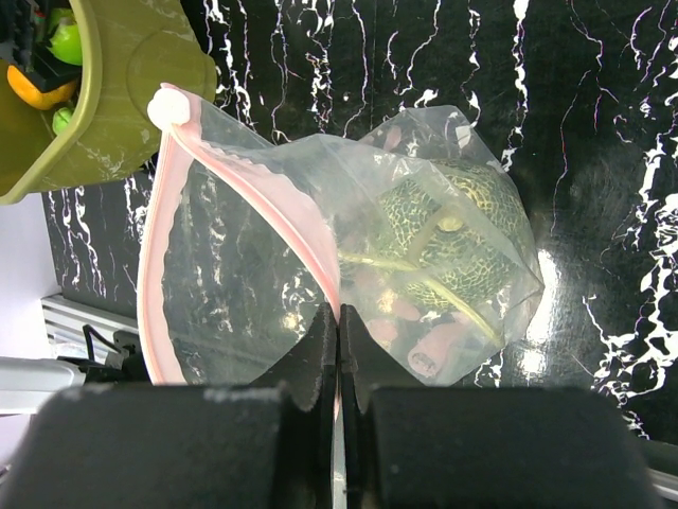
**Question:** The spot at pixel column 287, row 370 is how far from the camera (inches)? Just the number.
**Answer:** 3

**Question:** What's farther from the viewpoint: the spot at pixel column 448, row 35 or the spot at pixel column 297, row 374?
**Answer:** spot at pixel column 448, row 35

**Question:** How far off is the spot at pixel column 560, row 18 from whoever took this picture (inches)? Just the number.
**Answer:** 13

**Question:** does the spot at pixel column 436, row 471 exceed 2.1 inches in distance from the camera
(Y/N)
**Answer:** N

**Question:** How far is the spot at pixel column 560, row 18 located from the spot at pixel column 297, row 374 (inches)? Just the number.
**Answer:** 14

